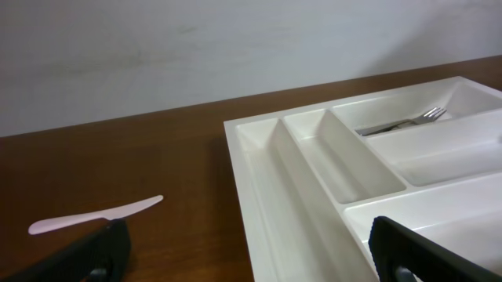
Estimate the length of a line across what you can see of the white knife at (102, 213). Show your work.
Physical size ≈ 17.1 cm
Endpoints: (28, 230), (157, 202)
Apparent size = √((157 - 28)² + (230 - 202)²) = 132 px
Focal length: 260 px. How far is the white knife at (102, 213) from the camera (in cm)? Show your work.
Distance = focal length · physical size / apparent size = 260 · 17.1 / 132 = 33.7 cm
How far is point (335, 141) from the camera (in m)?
0.397
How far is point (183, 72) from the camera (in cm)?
58.0
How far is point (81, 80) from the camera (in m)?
0.562
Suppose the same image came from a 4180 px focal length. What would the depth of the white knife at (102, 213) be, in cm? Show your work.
Distance = focal length · physical size / apparent size = 4180 · 17.1 / 132 = 541.5 cm
